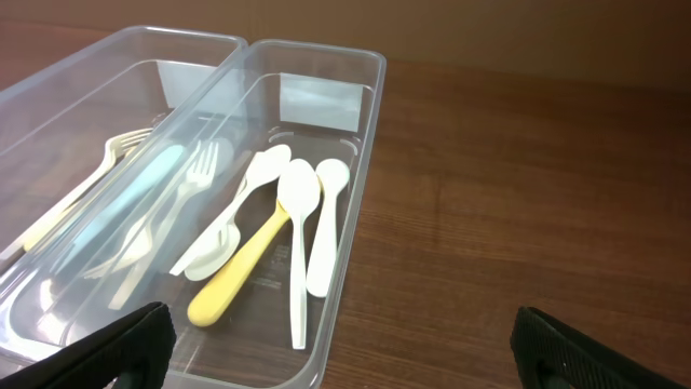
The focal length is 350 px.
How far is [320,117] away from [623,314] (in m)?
0.323

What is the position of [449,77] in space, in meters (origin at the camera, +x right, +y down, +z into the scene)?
(0.167, -0.180, 0.543)

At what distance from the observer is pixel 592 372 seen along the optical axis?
0.216ft

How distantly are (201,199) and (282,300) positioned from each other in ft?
0.426

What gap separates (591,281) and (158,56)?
0.464 meters

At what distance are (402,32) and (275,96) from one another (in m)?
0.277

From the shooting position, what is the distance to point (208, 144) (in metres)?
0.330

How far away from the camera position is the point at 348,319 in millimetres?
247

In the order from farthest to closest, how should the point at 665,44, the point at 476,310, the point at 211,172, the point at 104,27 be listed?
the point at 104,27 > the point at 665,44 > the point at 211,172 > the point at 476,310

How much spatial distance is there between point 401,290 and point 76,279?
230 millimetres

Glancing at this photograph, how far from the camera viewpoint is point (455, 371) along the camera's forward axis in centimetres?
22.5

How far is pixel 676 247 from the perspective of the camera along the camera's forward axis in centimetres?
31.3

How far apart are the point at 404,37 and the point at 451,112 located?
17.3 centimetres

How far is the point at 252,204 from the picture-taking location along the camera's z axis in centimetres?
31.2

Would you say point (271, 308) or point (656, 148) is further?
point (656, 148)

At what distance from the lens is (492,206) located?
338mm

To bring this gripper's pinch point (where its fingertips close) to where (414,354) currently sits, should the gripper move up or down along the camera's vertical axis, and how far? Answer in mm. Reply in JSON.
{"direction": "down", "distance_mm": 72}

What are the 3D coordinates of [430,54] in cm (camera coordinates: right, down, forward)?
(14.3, -22.5, 56.8)

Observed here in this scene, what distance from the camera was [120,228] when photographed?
0.280m

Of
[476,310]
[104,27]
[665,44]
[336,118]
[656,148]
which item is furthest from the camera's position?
[104,27]

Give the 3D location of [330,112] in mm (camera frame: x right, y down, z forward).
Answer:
(-13, -88, 387)

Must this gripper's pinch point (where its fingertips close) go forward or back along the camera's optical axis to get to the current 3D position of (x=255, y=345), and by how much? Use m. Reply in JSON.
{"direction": "forward", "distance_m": 0.134}

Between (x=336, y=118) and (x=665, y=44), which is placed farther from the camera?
(x=665, y=44)

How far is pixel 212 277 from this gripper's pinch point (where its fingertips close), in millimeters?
188

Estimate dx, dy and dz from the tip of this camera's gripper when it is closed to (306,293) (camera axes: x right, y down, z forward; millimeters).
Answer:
(-26, 37, 158)

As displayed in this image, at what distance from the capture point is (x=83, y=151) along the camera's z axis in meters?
0.323

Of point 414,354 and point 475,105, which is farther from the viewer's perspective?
point 475,105
